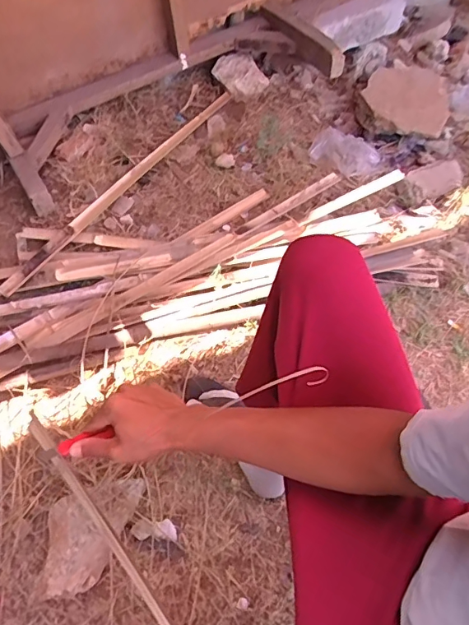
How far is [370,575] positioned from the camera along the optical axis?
45.8cm

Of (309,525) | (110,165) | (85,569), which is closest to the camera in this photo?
(309,525)

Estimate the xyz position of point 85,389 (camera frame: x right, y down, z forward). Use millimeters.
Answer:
(-281, 145, 877)

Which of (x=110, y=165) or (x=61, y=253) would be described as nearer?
(x=61, y=253)

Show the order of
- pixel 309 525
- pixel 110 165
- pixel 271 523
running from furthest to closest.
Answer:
pixel 110 165 > pixel 271 523 > pixel 309 525

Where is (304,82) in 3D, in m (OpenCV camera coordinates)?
(0.226, -0.750, 1.519)

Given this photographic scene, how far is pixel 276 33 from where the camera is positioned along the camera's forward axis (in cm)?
133.3

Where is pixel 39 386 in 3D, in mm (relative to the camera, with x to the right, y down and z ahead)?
(-376, 144, 901)

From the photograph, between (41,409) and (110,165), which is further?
(110,165)

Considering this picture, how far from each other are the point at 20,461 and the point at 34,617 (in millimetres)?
243

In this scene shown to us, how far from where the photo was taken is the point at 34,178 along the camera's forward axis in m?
1.073

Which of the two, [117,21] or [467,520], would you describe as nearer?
[467,520]

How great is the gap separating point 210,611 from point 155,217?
818mm

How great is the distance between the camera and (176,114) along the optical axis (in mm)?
1361

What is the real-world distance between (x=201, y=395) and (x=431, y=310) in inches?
21.56

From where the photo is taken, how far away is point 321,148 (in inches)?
48.43

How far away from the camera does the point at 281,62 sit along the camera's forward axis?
4.911ft

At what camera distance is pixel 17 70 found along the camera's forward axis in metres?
1.186

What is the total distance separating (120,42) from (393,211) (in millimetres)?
866

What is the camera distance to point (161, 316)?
0.963 meters

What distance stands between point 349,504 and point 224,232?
2.395ft

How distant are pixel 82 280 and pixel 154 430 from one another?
57.9cm

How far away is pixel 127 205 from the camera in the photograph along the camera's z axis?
1153 millimetres
